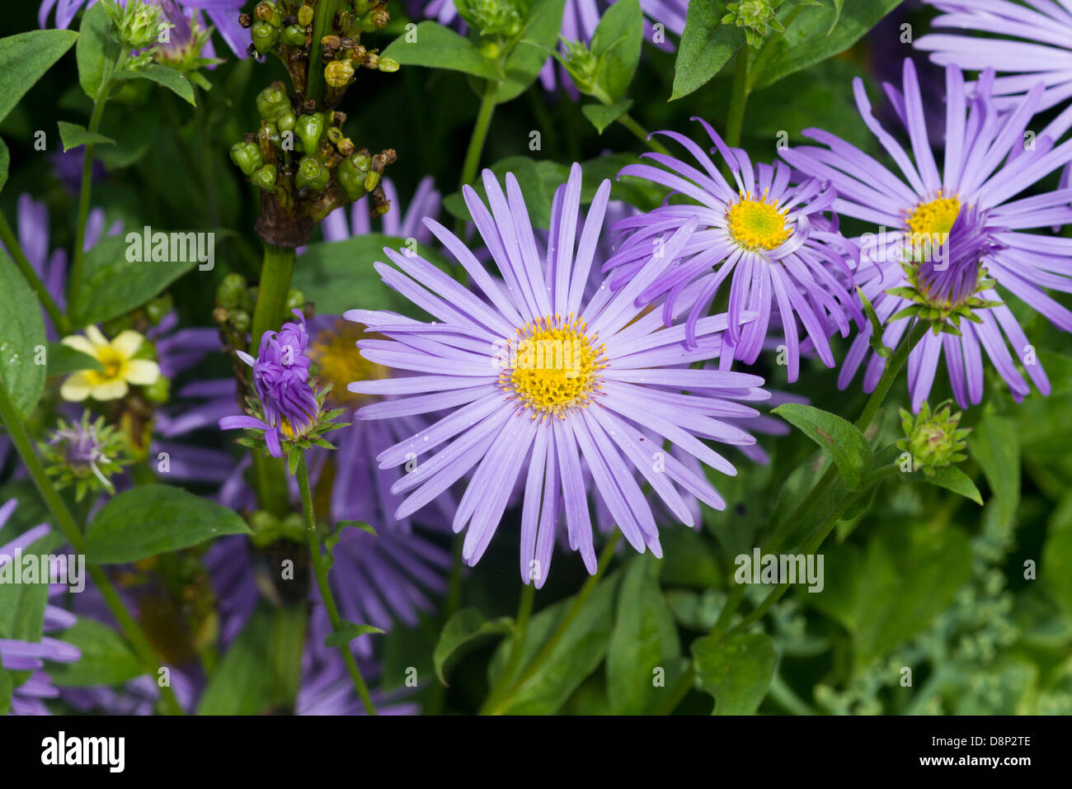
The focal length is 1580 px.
Depth reading at the purple aster flower at x=545, y=383?
A: 2.1cm
B: 9.4cm
C: 20.1cm
D: 4.4cm
C
Depth reading at the green stem at x=326, y=585?
A: 19.4cm
B: 13.2cm
A
Depth reading at the green flower bud cluster at x=933, y=437?
A: 40.2cm
B: 8.6cm
C: 18.6cm
C
Depth reading at the yellow disc floret at x=553, y=366?
A: 20.0cm
B: 11.3cm
C: 62.9cm
D: 35.5cm
A
Depth reading at the small yellow flower at x=110, y=365?
A: 22.3cm
B: 15.4cm
A
